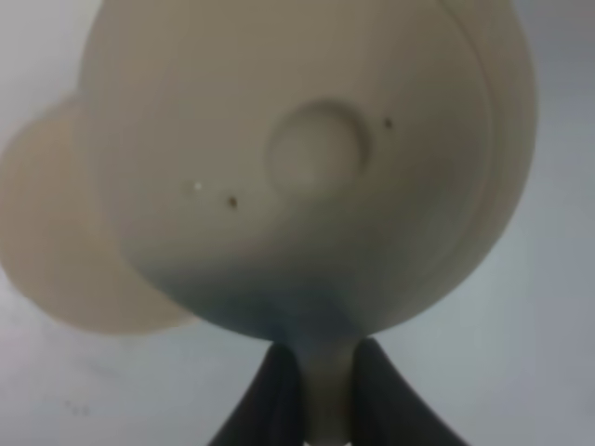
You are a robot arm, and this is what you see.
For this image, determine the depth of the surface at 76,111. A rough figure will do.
I'd estimate 24 cm.
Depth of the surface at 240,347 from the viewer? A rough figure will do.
It's 28 cm away.
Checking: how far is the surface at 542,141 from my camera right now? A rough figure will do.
28 cm.
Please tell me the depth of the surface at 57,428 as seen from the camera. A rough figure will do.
Depth: 27 cm.
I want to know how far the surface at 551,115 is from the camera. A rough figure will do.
It's 27 cm away.
